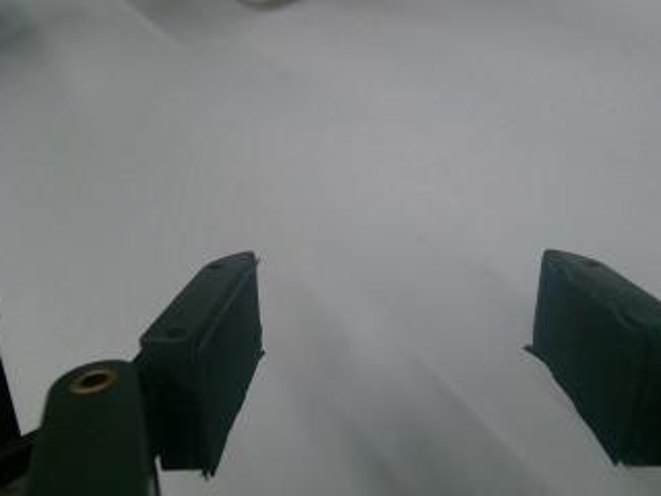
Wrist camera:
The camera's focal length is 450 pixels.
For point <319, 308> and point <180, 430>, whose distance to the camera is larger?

point <319, 308>

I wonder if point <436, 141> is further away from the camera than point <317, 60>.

no

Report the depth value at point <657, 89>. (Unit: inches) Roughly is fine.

roughly 8 inches

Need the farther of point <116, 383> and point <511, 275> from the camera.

point <511, 275>

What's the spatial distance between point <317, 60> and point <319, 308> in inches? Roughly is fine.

roughly 6 inches

